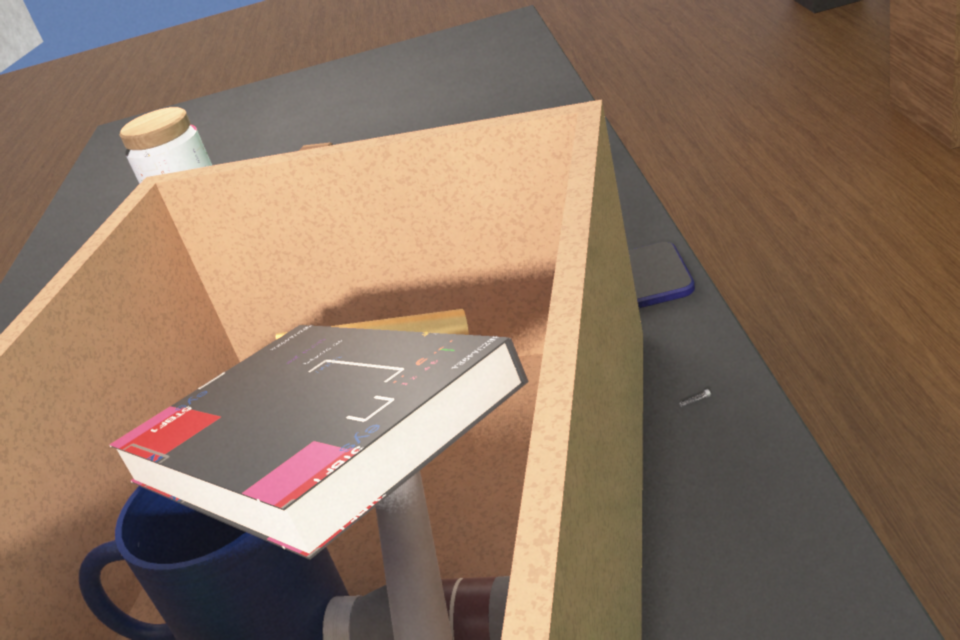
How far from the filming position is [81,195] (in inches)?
44.36

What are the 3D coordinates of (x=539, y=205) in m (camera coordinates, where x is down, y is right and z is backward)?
(-0.070, 0.036, -0.578)

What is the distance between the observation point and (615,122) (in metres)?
2.54

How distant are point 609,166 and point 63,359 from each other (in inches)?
12.54

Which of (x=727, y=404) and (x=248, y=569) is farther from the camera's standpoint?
(x=727, y=404)

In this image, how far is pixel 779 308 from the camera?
170.5 centimetres

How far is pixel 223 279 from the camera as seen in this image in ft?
2.12

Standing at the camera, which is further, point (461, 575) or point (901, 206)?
point (901, 206)

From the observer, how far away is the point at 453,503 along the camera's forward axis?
1.792 ft

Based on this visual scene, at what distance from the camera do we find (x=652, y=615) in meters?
0.46

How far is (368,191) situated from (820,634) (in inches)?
13.90

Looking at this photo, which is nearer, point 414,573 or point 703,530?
point 414,573

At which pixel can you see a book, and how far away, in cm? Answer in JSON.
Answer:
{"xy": [320, 427], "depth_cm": 37.5}

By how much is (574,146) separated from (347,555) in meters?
0.26

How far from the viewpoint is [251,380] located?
46.1 cm

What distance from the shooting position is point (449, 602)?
1.421 ft

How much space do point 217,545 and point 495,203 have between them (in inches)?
10.00

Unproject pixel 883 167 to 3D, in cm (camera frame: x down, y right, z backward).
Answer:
(-32.4, 85.7, -201.9)
